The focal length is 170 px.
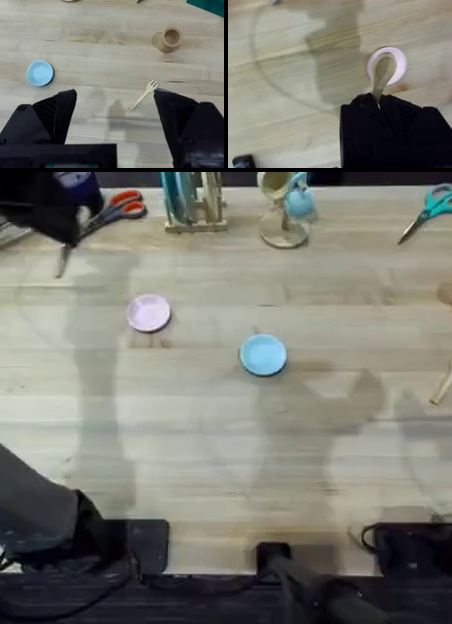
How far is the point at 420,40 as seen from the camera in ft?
1.173

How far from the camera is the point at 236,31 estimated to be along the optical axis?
0.316 m

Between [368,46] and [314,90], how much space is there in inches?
5.74

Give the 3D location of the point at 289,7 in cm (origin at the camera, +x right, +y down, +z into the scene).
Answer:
(-9.3, -14.1, 31.4)

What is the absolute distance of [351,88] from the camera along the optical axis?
37.2 cm

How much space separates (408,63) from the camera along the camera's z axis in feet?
1.214

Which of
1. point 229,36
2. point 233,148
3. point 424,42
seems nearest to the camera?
point 229,36

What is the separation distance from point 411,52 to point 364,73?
0.358 feet

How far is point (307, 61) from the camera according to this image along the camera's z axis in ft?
1.133

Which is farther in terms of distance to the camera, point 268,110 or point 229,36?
point 268,110

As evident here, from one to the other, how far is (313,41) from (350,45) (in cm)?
7.5

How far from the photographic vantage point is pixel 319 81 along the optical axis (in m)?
0.360

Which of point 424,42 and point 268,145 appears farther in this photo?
point 268,145

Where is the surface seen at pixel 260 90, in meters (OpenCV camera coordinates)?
(-0.166, 0.013, 0.352)

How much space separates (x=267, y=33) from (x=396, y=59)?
0.261 metres

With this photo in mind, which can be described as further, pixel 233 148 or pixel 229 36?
pixel 233 148

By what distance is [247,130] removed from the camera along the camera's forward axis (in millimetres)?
375

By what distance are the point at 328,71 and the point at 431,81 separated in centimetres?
23.5

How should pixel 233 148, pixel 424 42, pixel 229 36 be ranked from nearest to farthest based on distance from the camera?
1. pixel 229 36
2. pixel 424 42
3. pixel 233 148

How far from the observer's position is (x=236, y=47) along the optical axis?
0.324 m

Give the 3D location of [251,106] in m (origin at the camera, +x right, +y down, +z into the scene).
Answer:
(-0.189, 0.049, 0.361)

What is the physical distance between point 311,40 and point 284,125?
19.9 centimetres

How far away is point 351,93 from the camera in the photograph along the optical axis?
0.376m
